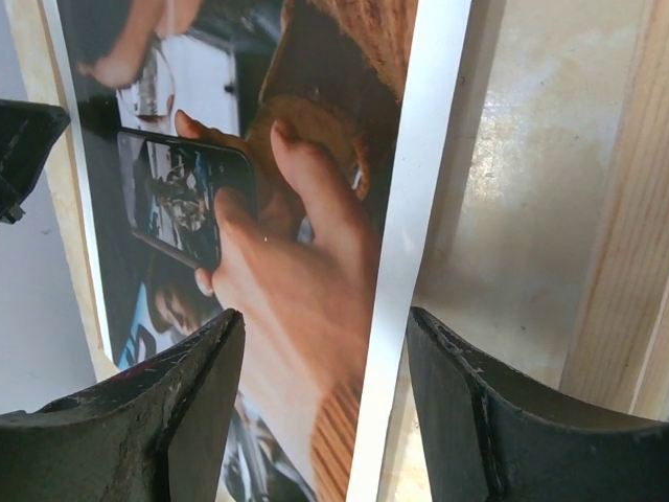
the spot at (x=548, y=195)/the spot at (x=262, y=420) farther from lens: The spot at (x=262, y=420).
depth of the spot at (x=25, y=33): 0.34 metres.
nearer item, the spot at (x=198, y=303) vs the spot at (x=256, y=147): The spot at (x=256, y=147).
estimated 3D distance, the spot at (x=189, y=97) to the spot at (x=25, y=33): 0.23 metres.
